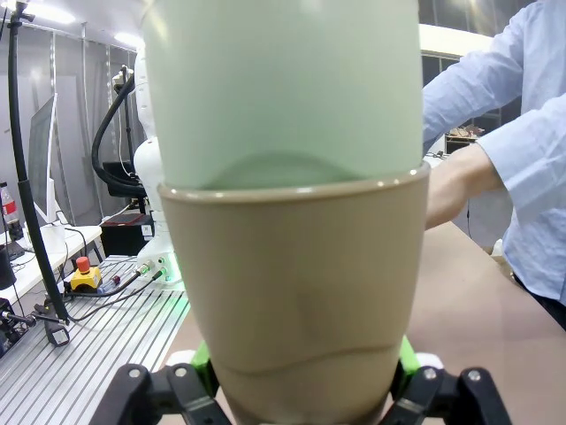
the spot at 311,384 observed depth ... 3.0 inches.
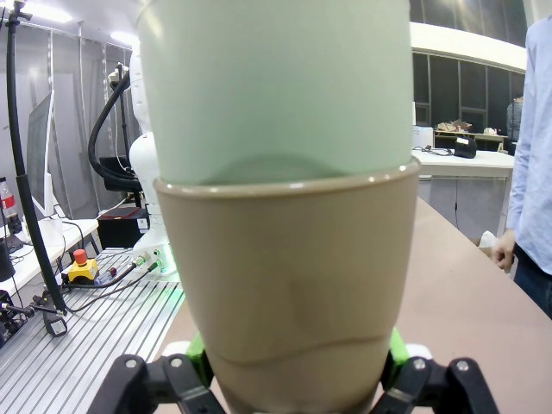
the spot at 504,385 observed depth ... 10.1 inches.
